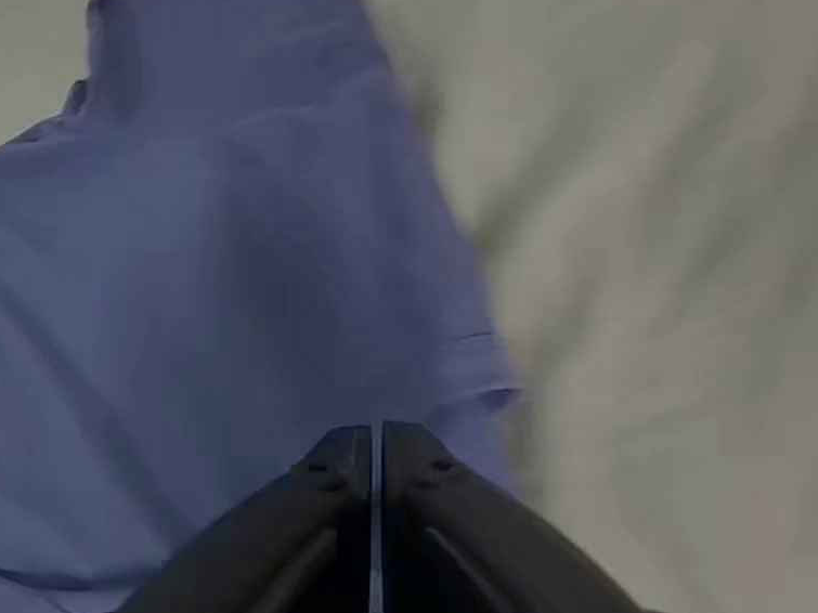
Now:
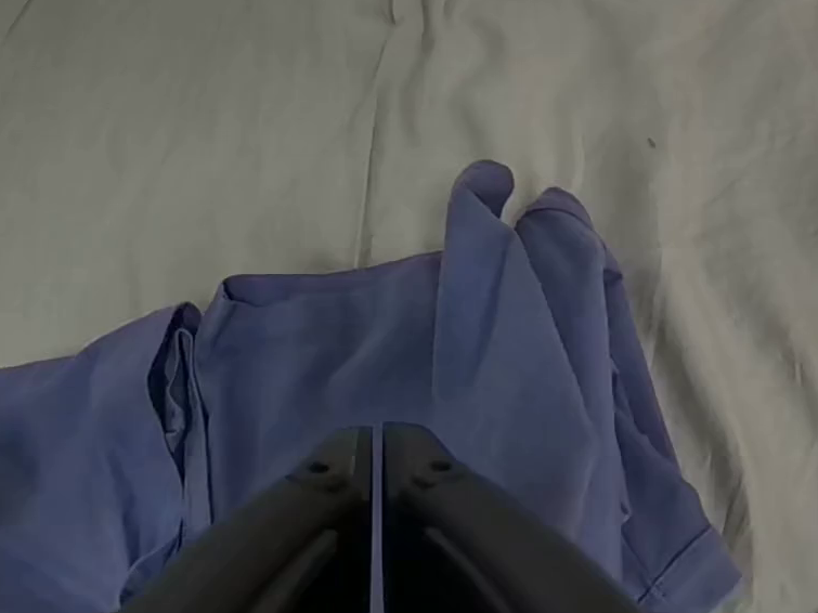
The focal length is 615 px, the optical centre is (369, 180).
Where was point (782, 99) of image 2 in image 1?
[727, 256]
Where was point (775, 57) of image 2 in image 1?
[725, 201]
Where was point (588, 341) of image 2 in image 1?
hidden
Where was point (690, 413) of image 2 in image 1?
out of view
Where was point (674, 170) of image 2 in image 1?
[594, 338]
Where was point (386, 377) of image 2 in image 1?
hidden
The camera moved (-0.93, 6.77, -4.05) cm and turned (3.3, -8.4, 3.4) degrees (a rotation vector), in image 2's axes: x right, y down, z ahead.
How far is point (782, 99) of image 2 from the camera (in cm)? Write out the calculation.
In image 1: (727, 256)
Lens distortion: too large to triangulate
Depth ~ 22.9 cm
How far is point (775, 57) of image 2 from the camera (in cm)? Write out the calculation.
In image 1: (725, 201)
Lens distortion: too large to triangulate
Depth ~ 24.1 cm
